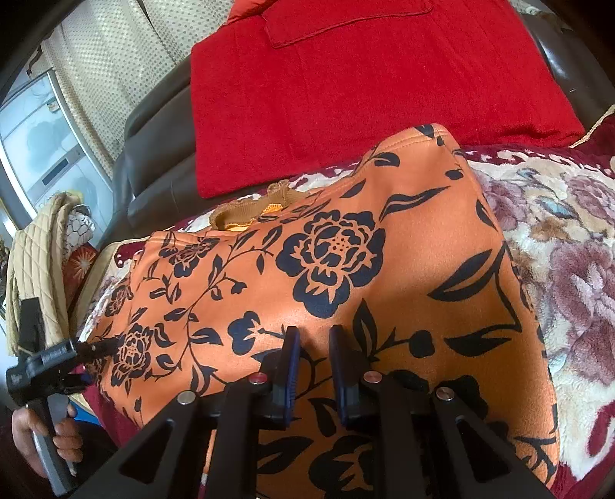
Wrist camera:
Input: If I'm looking through this camera, how far away is the red cloth at (346, 88)? Roughly is fine. Reply in plain English.
Output: It's 34 cm away.
Input: What's the range from the camera to the point at (170, 228)? Roughly is fine. Reply in plain English.
Output: Somewhere near 56 cm.
Input: Is the point at (411, 191) nearer to the camera than the point at (113, 322), or the other way round? Reply in plain English.
Output: Pretty sure it's the point at (411, 191).
Input: Give me the depth of the point at (115, 315). Roughly is fine. Reply in plain English.
Output: 24 cm, roughly.
Input: Estimate the distance between the camera and the point at (309, 271). Roughly is fine. Reply in plain English.
Output: Looks like 14 cm.
